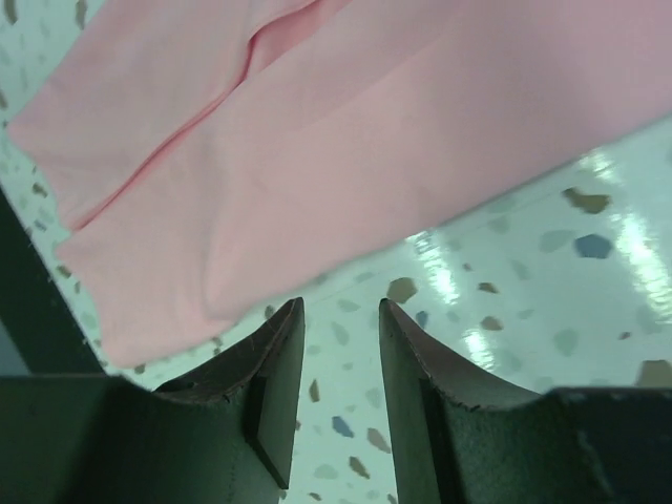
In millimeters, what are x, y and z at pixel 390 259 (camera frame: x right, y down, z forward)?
(26, 1, 237)

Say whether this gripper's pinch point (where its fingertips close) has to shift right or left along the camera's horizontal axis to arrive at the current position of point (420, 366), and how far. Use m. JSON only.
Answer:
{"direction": "right", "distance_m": 0.017}

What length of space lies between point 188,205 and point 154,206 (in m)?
0.03

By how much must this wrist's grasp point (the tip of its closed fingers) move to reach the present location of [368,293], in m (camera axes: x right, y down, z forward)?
(0.016, 0.003, 0.099)

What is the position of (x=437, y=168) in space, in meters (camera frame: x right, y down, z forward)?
(0.048, -0.046, 0.212)

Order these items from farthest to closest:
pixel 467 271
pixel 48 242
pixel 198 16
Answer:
pixel 48 242
pixel 198 16
pixel 467 271

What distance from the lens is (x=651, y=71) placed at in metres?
0.17

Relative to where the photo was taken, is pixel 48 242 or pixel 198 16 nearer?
pixel 198 16

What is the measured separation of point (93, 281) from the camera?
358 millimetres

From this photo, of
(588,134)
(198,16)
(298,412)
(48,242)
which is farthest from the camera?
(48,242)

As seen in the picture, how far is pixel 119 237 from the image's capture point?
32.9 centimetres

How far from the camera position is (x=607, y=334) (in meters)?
0.20

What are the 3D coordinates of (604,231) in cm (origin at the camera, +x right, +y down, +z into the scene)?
(12.0, -1.2, 18.8)

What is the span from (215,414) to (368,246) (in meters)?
0.20

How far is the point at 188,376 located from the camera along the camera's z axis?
7.9cm

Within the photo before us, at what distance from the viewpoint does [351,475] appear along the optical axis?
29.2 cm

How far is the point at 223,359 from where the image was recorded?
90 mm

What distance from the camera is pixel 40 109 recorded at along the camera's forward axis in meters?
0.33

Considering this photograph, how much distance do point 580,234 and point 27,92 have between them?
41.0 centimetres

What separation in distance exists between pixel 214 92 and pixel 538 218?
202 millimetres

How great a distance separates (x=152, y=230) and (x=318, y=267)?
14.2 cm

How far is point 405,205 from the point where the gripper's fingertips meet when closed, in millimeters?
95

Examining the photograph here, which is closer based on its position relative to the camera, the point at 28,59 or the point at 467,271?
the point at 467,271

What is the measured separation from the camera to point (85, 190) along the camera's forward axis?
0.33 metres

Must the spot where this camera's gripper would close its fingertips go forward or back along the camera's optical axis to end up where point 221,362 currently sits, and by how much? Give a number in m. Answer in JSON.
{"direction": "back", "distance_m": 0.061}

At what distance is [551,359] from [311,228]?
0.497 ft

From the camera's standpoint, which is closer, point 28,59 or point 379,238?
point 379,238
